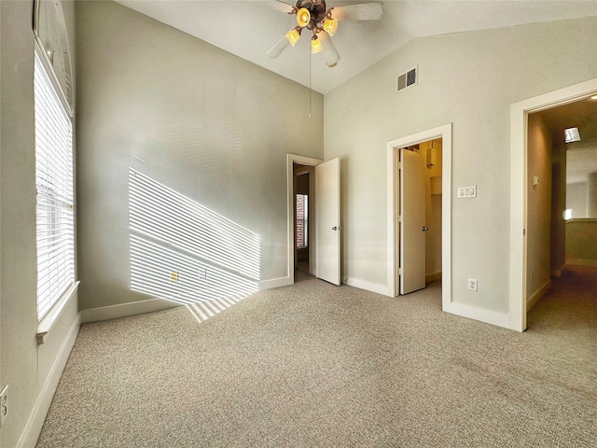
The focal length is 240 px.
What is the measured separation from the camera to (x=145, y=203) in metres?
2.60

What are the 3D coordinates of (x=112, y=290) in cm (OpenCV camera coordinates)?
(-191, 68, 245)

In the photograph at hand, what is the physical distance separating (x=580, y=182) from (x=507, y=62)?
5.17 m

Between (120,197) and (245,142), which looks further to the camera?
(245,142)

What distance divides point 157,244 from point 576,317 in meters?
4.45

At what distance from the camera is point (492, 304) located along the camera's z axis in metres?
2.29

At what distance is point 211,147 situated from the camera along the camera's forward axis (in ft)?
9.98

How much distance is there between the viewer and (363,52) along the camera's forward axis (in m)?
3.12

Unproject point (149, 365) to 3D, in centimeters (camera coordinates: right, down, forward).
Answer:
(-104, 99, 167)

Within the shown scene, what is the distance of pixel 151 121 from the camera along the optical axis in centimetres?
264

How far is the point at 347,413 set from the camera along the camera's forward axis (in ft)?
4.00

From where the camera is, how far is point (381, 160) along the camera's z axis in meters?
3.25

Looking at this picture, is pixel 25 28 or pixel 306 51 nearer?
pixel 25 28

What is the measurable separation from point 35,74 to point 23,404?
1.62 m

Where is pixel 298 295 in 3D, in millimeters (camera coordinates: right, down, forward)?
(-6, 968, 3232)

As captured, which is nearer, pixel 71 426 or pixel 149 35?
pixel 71 426

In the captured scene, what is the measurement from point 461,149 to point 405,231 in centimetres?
118

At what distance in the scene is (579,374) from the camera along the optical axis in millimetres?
1524

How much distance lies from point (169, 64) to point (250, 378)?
3.31 meters

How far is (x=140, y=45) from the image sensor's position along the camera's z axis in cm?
259

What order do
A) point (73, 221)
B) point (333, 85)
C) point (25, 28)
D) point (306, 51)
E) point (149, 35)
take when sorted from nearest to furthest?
point (25, 28), point (73, 221), point (149, 35), point (306, 51), point (333, 85)

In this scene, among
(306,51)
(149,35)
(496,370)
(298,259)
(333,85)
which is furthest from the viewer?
(298,259)

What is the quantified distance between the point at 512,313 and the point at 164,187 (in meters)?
3.72
